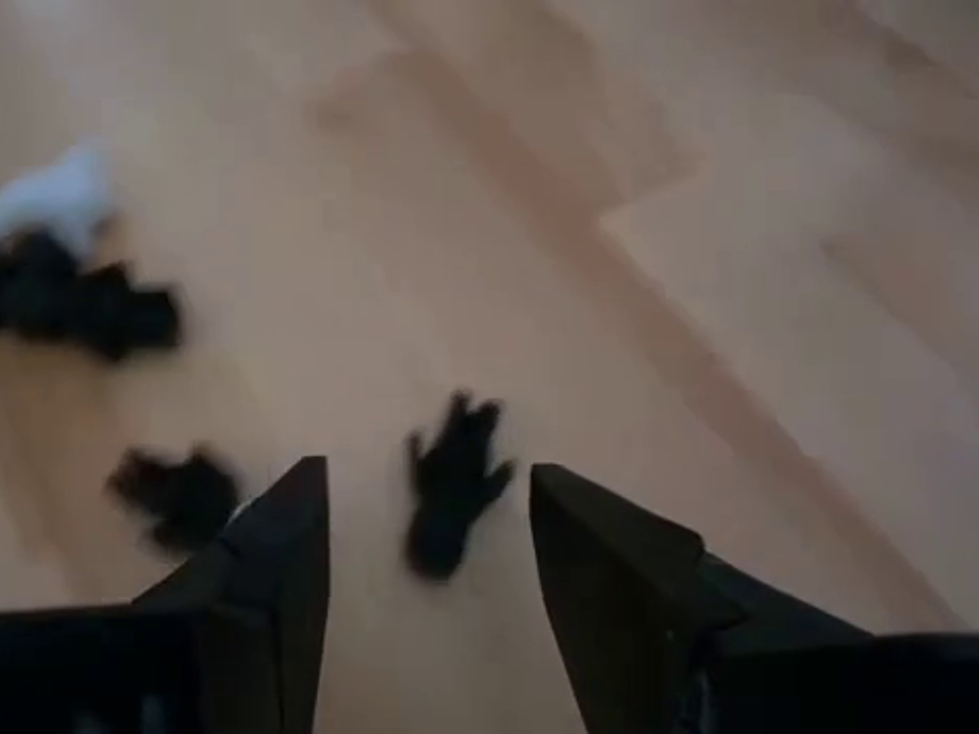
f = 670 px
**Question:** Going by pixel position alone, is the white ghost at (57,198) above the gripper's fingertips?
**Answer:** Yes.

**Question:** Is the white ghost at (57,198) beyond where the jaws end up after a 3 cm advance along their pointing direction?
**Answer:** Yes.

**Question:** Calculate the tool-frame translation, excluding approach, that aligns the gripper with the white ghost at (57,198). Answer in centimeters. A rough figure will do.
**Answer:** 9 left / 4 up

